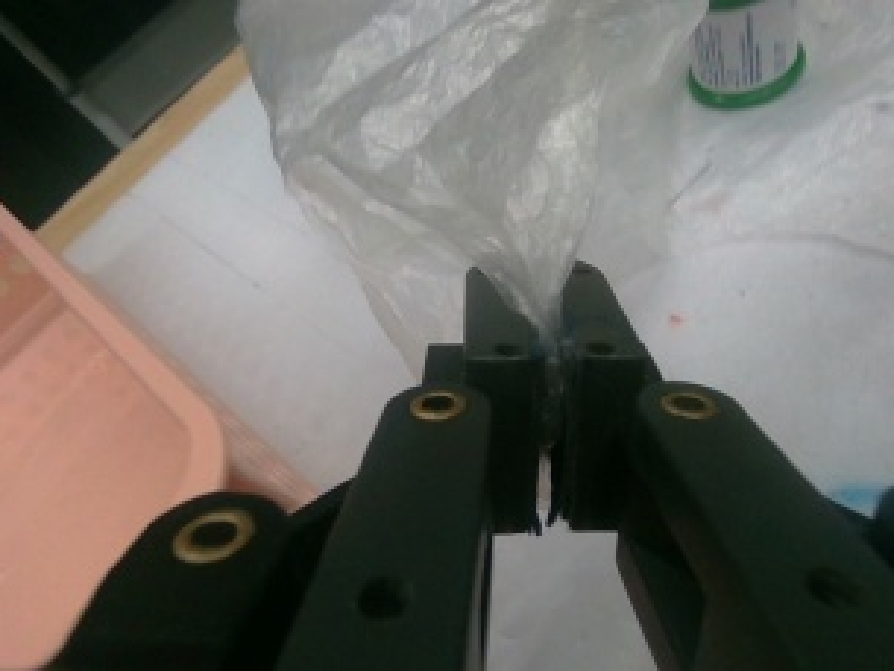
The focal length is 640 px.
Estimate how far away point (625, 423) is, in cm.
8.8
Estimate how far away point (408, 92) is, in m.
0.144
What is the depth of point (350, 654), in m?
0.047
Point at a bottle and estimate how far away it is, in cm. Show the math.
Position in the image: (745, 51)
Edge pixels: (693, 54), (804, 54)
Size in the image = 804 - 693 = 111 px
Real size ≈ 3.7 cm
Depth = focal length · real size / size in the image = 640 · 3.7 / 111 = 21.3 cm
